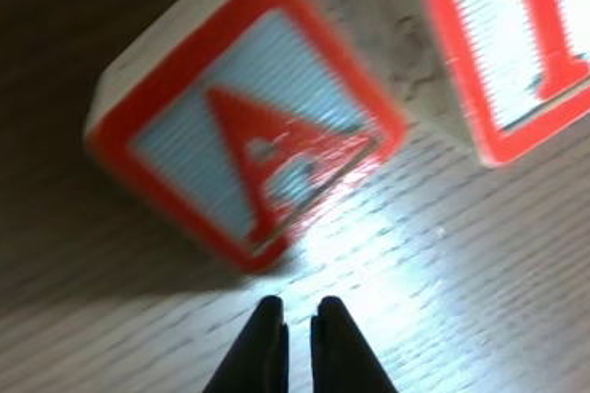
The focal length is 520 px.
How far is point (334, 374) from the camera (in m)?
0.066
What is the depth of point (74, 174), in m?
0.087
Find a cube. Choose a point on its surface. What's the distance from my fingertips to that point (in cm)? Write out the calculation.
Where the fingertips would meet: at (290, 327), depth ≈ 9.5 cm
Cube: at (247, 124), depth ≈ 6.1 cm
Ahead = object depth - fingertip depth = 6.1 - 9.5 = -3.4 cm
Right of the fingertips ≈ -0.5 cm
Down from the fingertips ≈ -3.6 cm
Total distance = sqrt(ahead^2 + right^2 + down^2) = sqrt((-3.4)^2 + (-0.5)^2 + (-3.6)^2) = 5.0 cm
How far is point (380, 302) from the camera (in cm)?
11.5
